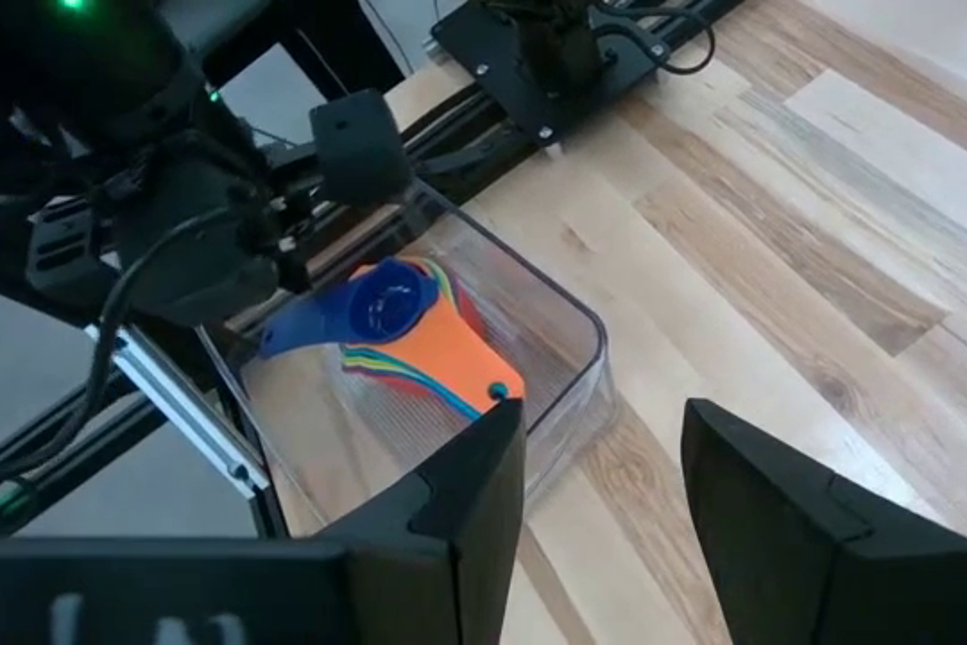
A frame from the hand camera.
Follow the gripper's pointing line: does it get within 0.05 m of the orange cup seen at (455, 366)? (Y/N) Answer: N
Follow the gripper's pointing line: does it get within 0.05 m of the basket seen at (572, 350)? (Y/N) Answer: N
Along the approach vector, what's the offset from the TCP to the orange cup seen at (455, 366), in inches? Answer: I'd say 7.8 in.
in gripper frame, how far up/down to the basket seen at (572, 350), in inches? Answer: The up/down move of the end effector in its own frame that lines it up with the basket seen at (572, 350) is 3.7 in down.
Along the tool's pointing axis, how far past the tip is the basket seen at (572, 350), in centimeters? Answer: Around 25.9 cm forward.
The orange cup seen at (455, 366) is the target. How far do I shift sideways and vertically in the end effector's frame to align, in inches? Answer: Move the gripper 2.5 in left and 3.1 in down.
